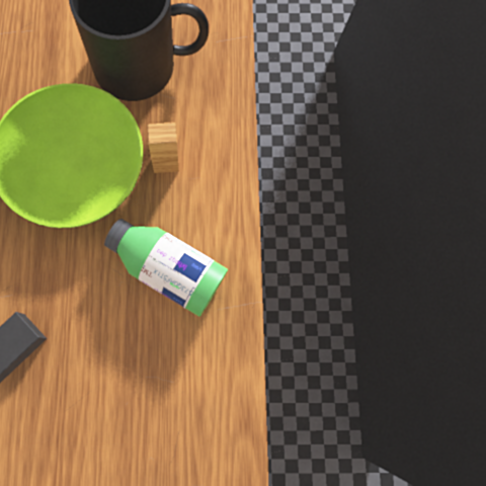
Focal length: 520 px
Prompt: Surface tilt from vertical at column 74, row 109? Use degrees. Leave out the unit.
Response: 52

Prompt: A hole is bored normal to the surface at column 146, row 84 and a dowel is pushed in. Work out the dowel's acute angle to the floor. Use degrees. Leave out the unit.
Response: 1

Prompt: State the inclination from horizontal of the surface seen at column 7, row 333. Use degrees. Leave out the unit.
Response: 0

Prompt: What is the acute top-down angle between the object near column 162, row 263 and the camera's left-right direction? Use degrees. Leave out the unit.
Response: 30

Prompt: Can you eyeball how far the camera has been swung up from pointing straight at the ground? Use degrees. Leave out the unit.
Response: 14

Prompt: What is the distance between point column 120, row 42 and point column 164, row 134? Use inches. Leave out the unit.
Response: 3

